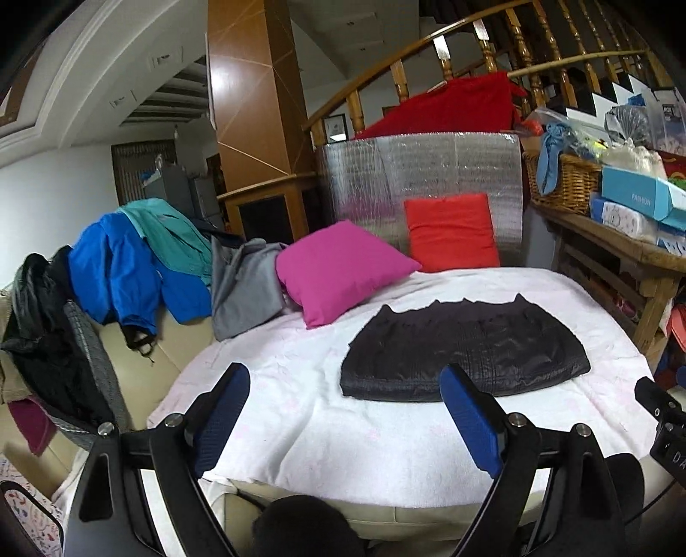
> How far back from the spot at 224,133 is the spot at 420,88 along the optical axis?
Approximately 2088mm.
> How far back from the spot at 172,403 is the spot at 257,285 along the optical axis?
Approximately 342mm.
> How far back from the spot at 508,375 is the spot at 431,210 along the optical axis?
Approximately 738mm.
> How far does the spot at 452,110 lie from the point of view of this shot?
Approximately 936mm.
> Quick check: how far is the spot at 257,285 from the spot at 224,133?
Approximately 830mm.
